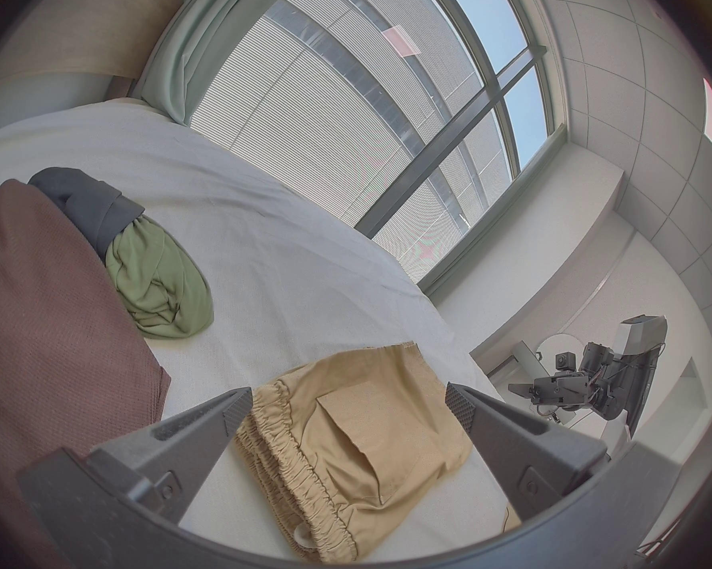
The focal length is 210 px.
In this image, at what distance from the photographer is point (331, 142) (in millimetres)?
1049

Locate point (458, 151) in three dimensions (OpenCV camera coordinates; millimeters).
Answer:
(817, -1049, 1377)

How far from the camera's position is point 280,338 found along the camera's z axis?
0.249 m

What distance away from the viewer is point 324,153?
1.076m

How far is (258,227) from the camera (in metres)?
0.416

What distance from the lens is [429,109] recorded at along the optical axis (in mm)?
1138

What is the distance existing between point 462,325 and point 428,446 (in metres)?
1.956

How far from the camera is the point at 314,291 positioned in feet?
1.299

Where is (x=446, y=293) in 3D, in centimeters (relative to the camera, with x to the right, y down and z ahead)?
(95.5, 9.8, 210.4)

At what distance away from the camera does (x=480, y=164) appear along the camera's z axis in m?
1.558

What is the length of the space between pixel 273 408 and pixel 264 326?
0.135 m

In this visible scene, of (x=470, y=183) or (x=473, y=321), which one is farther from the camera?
(x=473, y=321)

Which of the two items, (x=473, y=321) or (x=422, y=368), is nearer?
(x=422, y=368)

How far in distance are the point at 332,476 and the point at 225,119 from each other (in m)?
1.251

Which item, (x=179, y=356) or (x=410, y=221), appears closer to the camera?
(x=179, y=356)

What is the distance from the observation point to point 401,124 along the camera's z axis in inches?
45.28

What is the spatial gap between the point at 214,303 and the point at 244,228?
0.702 ft

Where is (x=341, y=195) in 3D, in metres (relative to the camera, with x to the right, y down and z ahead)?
(-0.095, -0.601, 1.339)

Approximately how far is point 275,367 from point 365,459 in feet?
0.441

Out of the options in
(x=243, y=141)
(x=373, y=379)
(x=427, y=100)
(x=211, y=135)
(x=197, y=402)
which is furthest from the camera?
(x=427, y=100)

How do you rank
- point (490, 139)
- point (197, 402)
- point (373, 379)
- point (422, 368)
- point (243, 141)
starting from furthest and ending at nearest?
point (490, 139)
point (243, 141)
point (422, 368)
point (373, 379)
point (197, 402)

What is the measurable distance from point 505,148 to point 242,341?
253.3cm

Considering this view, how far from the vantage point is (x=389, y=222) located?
1.561 meters
